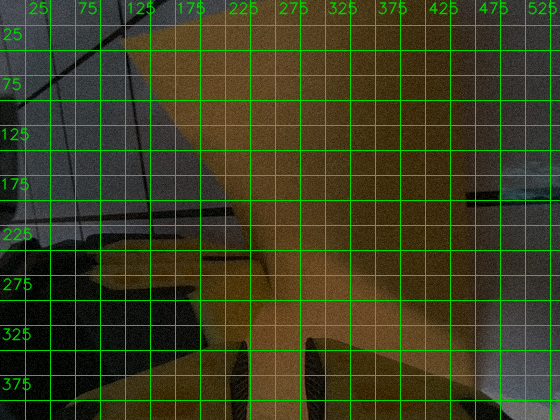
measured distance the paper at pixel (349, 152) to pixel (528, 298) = 6.3 centimetres
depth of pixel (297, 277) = 14.7 centimetres
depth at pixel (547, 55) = 9.0 centimetres
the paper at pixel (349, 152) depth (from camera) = 12.5 centimetres
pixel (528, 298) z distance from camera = 9.9 centimetres
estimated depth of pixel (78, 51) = 24.2 centimetres
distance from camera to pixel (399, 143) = 11.4 centimetres
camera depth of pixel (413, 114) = 11.0 centimetres
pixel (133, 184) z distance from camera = 22.0 centimetres
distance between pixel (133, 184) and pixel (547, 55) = 19.4 centimetres
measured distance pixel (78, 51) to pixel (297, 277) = 20.6 centimetres
